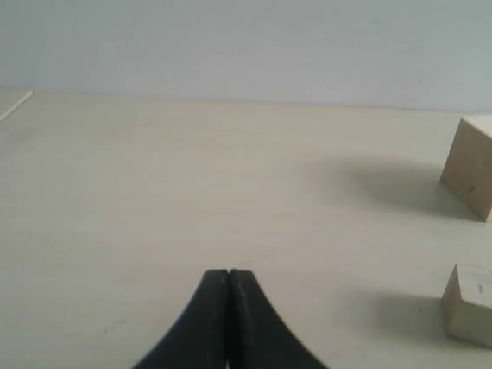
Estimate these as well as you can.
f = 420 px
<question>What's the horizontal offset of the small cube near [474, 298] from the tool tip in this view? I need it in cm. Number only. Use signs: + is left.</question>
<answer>-17.2</answer>
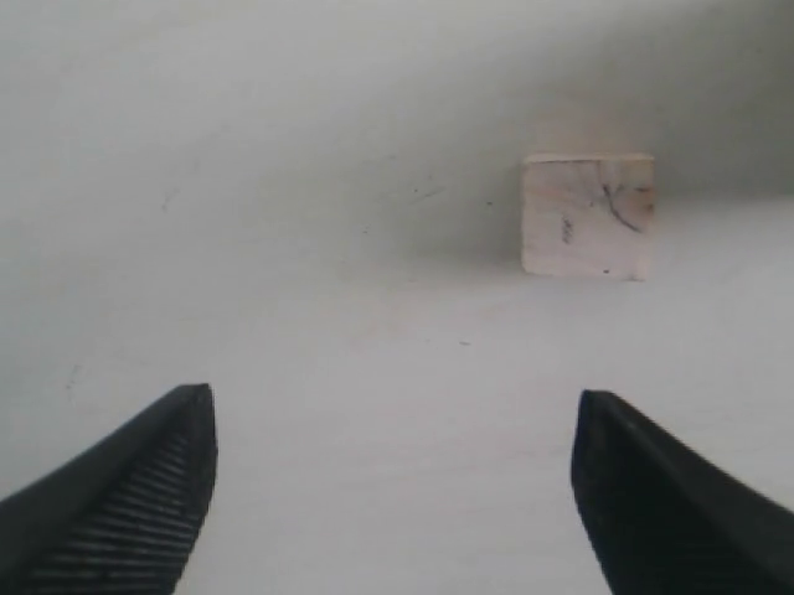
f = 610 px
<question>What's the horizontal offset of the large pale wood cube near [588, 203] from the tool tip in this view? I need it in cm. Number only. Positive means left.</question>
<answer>-6.0</answer>
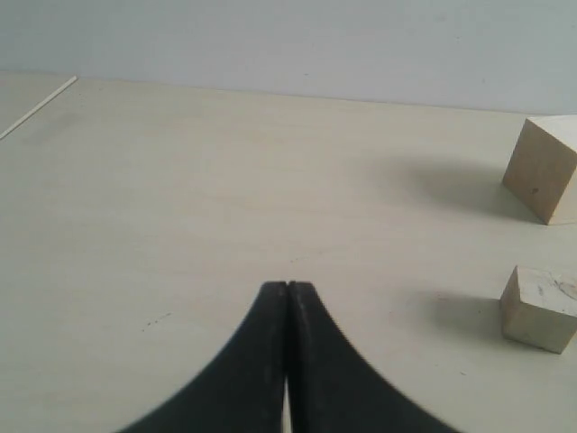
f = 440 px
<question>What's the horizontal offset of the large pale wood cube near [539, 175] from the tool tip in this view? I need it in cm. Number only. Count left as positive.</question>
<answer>-24.7</answer>
